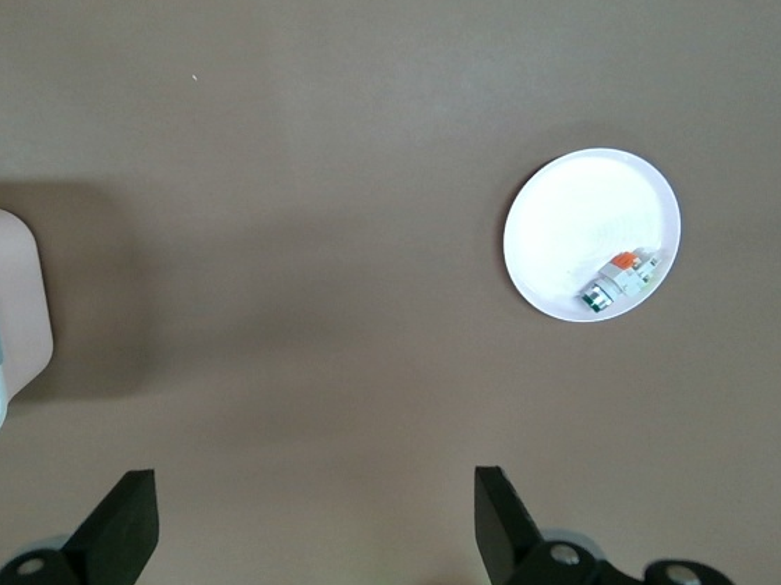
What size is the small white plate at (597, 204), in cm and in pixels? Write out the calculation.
Actual size ≈ 18.5 cm
Opposite edges: (505, 234), (679, 234)
Apparent size = 679 − 505 = 174 px
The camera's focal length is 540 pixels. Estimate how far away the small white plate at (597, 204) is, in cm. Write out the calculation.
Depth = focal length × actual size / apparent size = 540 × 18.5 / 174 = 57.4 cm
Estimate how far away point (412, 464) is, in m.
0.651
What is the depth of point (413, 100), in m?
0.553
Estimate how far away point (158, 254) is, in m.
0.596
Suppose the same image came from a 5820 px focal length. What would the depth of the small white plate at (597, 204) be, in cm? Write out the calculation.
Depth = focal length × actual size / apparent size = 5820 × 18.5 / 174 = 618.8 cm
